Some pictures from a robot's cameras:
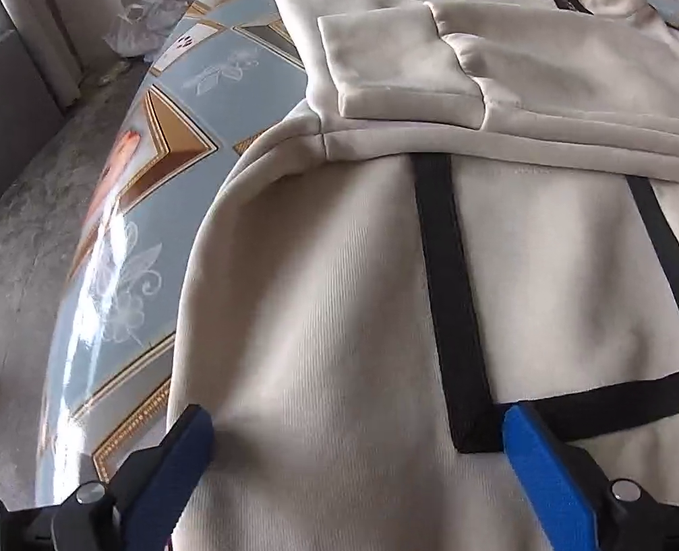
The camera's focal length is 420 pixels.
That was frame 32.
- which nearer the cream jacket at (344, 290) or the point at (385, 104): cream jacket at (344, 290)
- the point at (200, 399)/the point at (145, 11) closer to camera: point at (200, 399)
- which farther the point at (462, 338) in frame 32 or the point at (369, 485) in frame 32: point at (462, 338) in frame 32
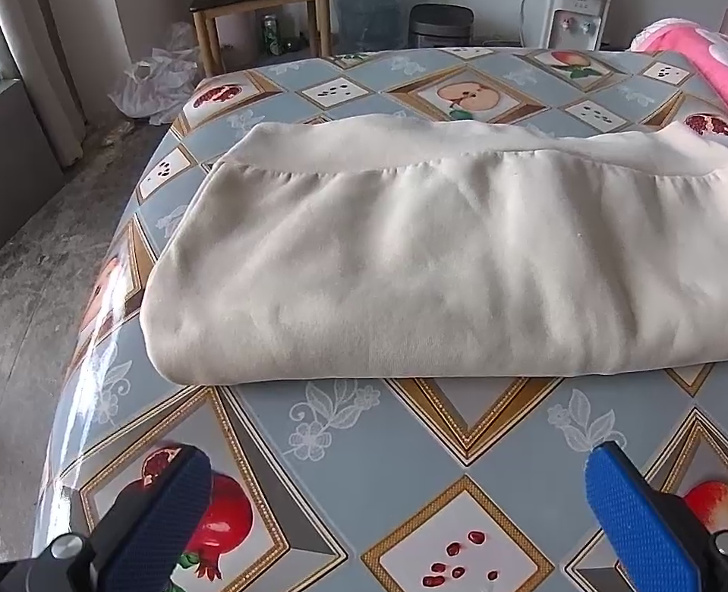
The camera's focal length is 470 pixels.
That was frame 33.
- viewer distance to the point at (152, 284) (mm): 271
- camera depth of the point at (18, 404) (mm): 784
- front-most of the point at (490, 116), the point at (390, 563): point at (390, 563)
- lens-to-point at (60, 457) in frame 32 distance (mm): 125
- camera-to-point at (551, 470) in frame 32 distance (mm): 77
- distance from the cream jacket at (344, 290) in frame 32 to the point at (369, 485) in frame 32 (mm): 62
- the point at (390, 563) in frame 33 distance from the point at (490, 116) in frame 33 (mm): 415
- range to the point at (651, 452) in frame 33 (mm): 216
